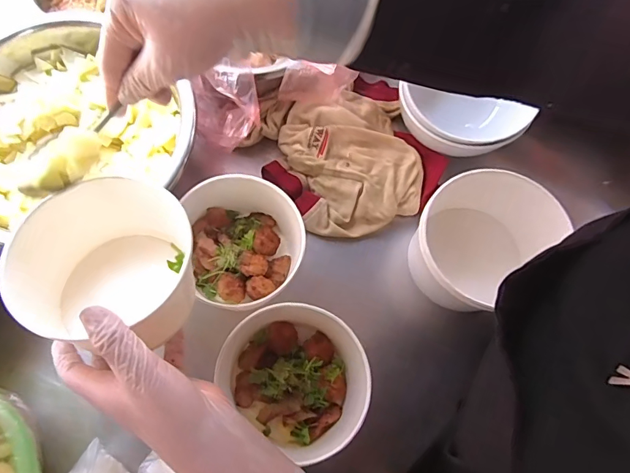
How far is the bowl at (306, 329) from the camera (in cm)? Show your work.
Edge pixels: (241, 321), (356, 435)
True size ≈ 16.1 cm
Apparent size = √((356 - 241)² + (435 - 321)²) = 162 px
Focal length ≈ 420 px
Distance = focal length × true size / apparent size = 420 × 16.1 / 162 = 41.7 cm
